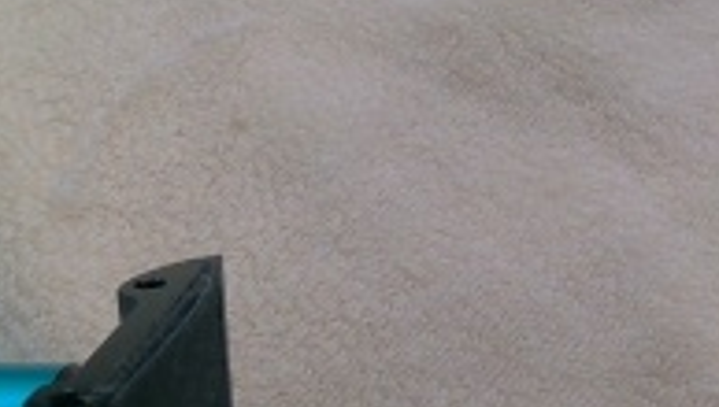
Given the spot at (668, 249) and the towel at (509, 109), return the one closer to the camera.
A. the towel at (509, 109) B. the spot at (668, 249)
B
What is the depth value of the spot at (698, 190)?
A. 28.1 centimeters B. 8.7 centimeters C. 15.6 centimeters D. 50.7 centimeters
C
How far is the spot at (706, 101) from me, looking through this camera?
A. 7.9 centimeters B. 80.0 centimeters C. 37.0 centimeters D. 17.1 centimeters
D
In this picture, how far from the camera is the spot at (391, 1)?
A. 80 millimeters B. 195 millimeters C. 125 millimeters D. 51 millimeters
B
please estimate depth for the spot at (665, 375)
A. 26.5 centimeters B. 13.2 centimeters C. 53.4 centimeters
B
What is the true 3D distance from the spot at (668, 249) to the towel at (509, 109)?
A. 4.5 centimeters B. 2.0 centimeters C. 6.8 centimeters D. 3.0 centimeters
A
